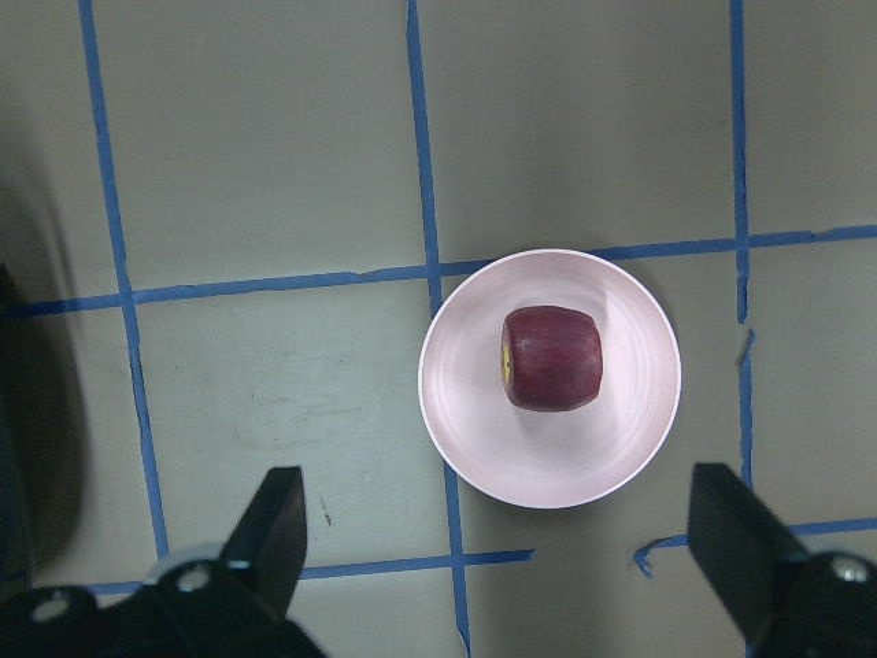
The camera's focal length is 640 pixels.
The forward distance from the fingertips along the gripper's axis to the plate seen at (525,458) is 32.6 cm.
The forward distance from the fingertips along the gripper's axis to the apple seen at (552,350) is 26.4 cm.
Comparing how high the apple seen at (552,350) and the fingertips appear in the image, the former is higher.
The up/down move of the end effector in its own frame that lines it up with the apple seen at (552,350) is 3.1 cm down.
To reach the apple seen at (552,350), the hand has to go right.
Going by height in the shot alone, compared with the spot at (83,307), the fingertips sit lower.
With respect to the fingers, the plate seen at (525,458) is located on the right.
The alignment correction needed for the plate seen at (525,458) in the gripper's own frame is 4.1 cm right and 13.5 cm down.
